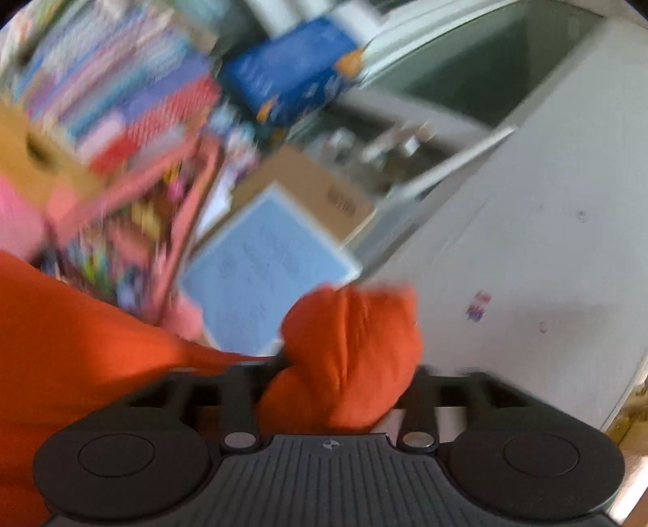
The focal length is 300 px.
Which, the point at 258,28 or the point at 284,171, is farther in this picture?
the point at 258,28

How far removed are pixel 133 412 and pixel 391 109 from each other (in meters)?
0.542

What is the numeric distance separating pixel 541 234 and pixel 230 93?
44.0 centimetres

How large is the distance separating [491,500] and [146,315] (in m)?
0.297

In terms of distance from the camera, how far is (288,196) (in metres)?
0.352

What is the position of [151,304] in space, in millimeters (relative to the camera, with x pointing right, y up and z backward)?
(-172, -23, -256)

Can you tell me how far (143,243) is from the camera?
0.780ft

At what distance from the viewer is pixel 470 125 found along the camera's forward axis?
404 millimetres

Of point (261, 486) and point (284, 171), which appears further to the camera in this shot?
point (284, 171)

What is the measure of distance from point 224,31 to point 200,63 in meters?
0.186

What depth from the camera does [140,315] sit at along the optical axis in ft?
0.810

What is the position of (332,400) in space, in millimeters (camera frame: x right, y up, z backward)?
(0, -31, -74)

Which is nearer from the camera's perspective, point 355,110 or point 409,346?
point 409,346

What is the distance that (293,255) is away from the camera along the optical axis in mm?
324

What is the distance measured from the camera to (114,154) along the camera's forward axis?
326 millimetres

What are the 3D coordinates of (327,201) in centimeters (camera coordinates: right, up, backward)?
(-0.4, 8.9, -33.8)

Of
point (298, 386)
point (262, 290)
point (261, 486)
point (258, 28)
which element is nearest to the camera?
point (261, 486)

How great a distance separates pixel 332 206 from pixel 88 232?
26.0 cm

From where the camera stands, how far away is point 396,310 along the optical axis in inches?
3.38

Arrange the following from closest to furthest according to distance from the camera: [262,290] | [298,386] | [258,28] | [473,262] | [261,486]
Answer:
[261,486] → [298,386] → [473,262] → [262,290] → [258,28]

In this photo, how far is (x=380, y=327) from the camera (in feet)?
0.271

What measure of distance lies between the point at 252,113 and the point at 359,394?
450 mm

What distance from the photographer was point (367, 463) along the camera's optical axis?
0.050m
